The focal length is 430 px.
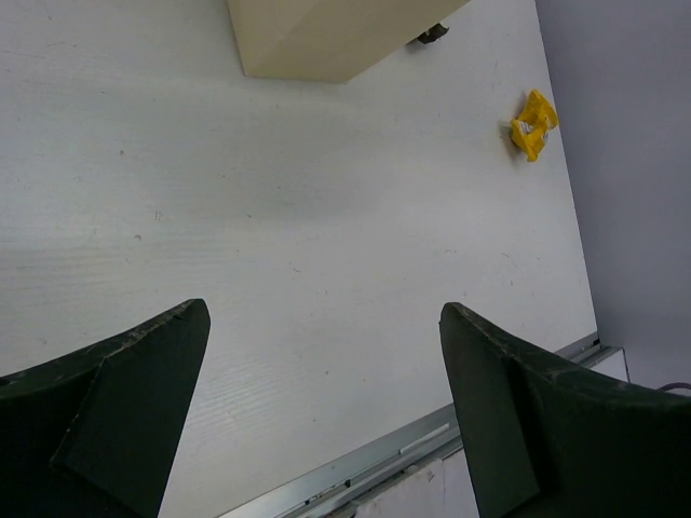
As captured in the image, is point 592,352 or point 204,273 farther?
point 592,352

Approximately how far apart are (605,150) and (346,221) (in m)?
0.552

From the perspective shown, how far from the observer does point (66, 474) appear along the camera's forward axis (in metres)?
0.075

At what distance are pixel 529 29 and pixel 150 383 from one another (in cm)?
77.6

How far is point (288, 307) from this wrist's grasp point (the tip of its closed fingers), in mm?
185

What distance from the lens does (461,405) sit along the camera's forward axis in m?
0.125

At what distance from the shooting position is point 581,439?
0.204 ft

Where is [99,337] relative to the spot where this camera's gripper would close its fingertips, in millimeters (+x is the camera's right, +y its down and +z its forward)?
(-135, 27, 100)

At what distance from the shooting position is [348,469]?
0.348 metres

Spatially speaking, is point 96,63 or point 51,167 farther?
point 96,63

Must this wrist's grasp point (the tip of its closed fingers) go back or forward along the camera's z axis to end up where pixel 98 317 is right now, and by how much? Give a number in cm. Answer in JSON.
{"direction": "forward", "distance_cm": 10.1}

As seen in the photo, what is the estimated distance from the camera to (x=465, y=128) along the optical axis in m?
0.516

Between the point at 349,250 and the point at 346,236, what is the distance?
0.013 m

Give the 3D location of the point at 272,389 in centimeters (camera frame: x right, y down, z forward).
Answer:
(-4.8, 9.3, 31.3)

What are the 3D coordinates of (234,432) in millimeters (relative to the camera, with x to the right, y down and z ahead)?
(-71, 117, 291)

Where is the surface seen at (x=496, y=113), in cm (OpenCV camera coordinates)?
(21.3, -20.1, 56.6)

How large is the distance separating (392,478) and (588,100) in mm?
674

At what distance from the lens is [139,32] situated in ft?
0.941

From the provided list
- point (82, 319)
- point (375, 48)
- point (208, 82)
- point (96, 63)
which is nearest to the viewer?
point (82, 319)

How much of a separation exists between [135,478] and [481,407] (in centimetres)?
8.6

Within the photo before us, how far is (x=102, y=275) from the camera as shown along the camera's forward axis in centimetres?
25.4

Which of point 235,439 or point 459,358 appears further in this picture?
point 235,439

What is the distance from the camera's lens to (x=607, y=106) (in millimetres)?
679

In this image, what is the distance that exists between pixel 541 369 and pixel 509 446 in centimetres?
1.9

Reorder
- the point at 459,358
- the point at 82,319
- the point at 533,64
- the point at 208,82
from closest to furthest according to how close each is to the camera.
the point at 459,358, the point at 82,319, the point at 208,82, the point at 533,64

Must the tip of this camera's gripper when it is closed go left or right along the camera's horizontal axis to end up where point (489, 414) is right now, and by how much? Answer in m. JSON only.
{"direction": "right", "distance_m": 0.042}

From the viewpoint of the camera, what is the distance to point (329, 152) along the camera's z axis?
14.88 inches
